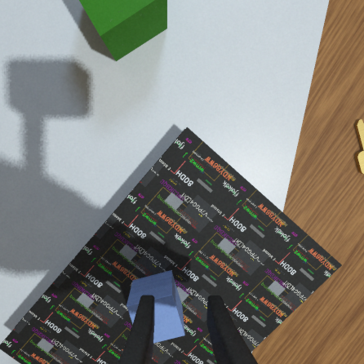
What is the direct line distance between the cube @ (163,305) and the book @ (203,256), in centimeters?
I'd say 4.6 centimeters.

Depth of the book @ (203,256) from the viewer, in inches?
Around 7.3 inches.

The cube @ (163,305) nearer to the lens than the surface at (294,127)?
yes

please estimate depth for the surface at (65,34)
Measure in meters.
Its depth is about 0.177 meters.

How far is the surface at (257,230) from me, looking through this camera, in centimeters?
Approximately 18.6 centimeters.

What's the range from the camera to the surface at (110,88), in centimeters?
18.5 centimeters from the camera.

